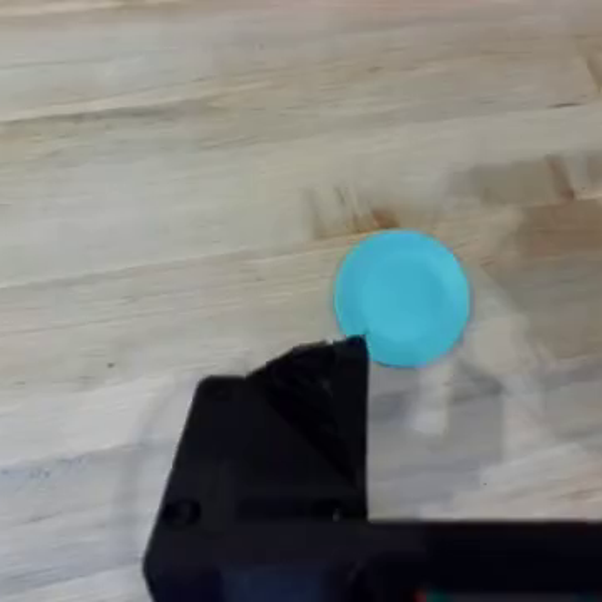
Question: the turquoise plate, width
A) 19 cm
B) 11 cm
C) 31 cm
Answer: B

